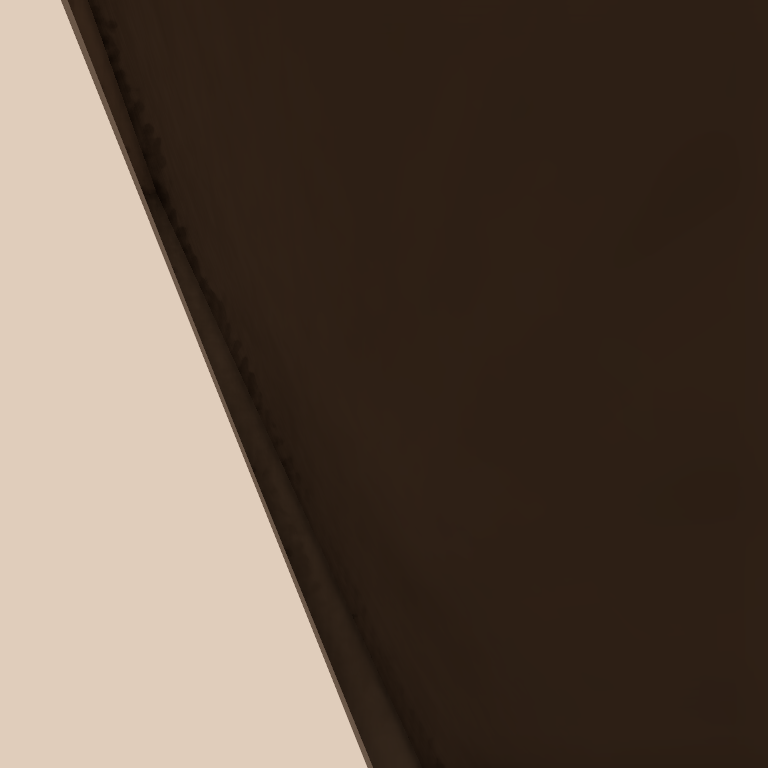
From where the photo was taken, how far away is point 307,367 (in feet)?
1.275

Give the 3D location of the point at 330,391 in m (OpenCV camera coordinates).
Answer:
(-0.057, 0.008, 0.343)

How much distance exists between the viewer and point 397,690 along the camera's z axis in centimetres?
63.8

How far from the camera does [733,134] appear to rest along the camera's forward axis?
63 mm

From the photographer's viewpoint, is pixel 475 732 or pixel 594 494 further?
pixel 475 732

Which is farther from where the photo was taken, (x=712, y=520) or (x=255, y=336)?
(x=255, y=336)

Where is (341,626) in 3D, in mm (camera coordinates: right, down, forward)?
(-110, 627, 837)

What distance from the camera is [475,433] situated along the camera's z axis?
0.528 feet

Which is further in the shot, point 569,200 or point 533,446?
point 533,446

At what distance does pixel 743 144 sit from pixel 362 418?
25.5cm

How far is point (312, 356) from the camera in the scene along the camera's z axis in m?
0.355

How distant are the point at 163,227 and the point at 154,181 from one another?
259 millimetres

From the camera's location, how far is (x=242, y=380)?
1.267 meters

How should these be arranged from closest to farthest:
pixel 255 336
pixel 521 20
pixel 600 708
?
pixel 521 20 → pixel 600 708 → pixel 255 336

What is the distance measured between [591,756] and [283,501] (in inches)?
37.53

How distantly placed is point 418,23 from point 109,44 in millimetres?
1968

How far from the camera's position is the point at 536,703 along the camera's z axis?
0.200 meters

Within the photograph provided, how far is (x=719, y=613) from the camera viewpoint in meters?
0.094

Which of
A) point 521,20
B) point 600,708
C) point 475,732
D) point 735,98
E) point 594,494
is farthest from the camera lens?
point 475,732

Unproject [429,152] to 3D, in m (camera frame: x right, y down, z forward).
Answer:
(0.018, -0.090, 0.126)

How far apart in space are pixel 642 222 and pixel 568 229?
18mm

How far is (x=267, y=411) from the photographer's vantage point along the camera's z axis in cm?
91.6
